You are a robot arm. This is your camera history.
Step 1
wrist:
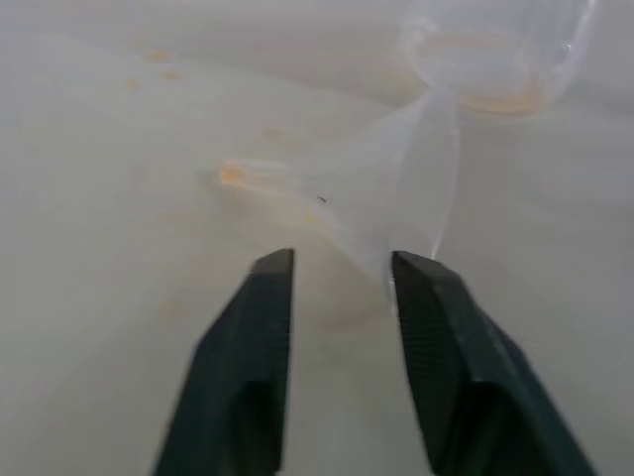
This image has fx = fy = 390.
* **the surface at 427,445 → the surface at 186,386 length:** 5 centimetres
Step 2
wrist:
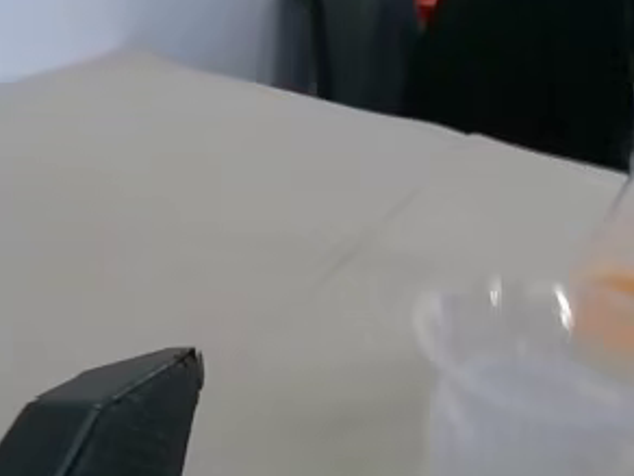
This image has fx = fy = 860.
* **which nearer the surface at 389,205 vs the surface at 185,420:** the surface at 185,420
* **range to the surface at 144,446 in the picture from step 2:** 8 centimetres
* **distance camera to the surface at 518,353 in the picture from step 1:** 7 centimetres
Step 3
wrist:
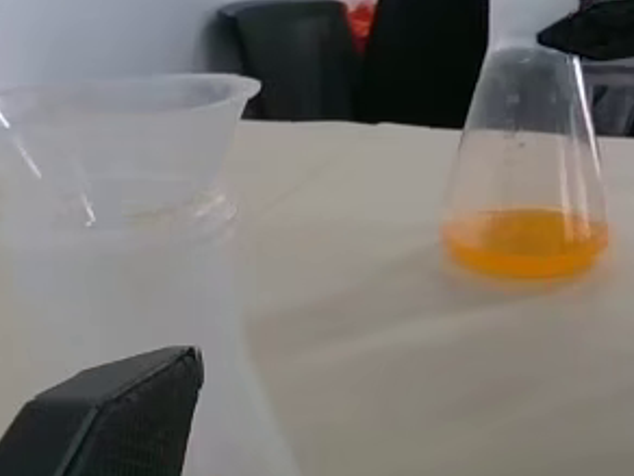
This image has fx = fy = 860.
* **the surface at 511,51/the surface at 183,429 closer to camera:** the surface at 183,429
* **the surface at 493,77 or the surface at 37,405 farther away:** the surface at 493,77
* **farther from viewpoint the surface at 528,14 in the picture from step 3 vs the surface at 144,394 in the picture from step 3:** the surface at 528,14 in the picture from step 3
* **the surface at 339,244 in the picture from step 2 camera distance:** 54 centimetres
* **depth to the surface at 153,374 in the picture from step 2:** 9 centimetres
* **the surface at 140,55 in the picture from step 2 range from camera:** 90 centimetres
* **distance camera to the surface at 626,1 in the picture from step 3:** 36 centimetres
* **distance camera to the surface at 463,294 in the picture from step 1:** 7 centimetres
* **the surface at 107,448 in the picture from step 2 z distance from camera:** 7 centimetres
